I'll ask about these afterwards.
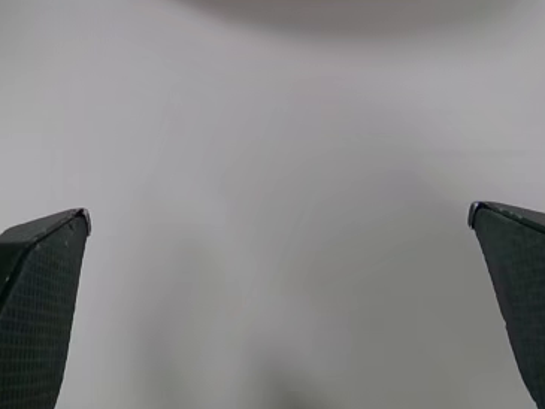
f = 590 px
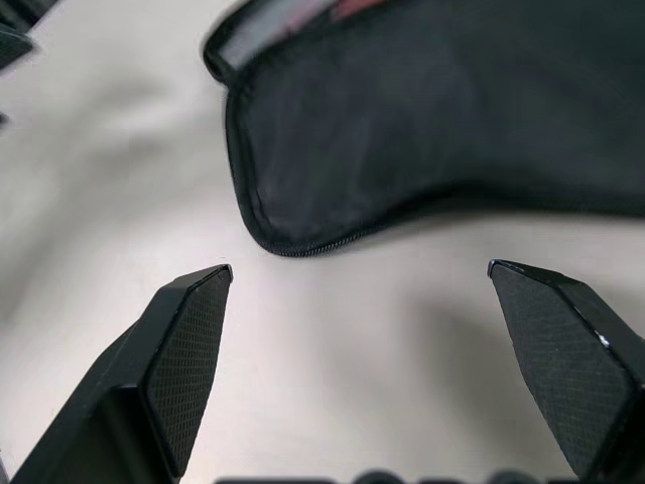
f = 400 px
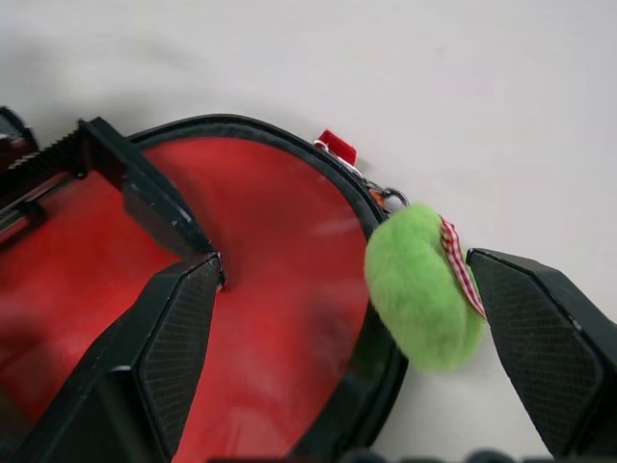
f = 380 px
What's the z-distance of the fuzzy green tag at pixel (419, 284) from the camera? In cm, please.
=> Approximately 12.9 cm.
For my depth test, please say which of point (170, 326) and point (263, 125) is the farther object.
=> Point (263, 125).
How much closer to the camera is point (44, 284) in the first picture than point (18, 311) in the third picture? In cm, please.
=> 7.6 cm.
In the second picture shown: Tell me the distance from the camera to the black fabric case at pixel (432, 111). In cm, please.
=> Approximately 17.7 cm.
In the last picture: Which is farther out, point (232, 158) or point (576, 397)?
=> Point (232, 158).
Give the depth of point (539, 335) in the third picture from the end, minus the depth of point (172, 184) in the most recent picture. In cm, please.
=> -6.6 cm.
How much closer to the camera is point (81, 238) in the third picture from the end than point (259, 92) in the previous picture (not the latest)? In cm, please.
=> 13.7 cm.
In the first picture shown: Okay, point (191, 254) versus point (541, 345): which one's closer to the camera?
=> Point (541, 345).
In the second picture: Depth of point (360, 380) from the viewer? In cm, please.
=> Approximately 14.1 cm.
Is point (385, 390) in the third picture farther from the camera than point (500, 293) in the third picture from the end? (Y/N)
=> Y.
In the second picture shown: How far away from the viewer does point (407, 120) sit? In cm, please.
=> Approximately 18.1 cm.
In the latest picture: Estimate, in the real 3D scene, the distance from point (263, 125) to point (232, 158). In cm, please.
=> Approximately 2.4 cm.
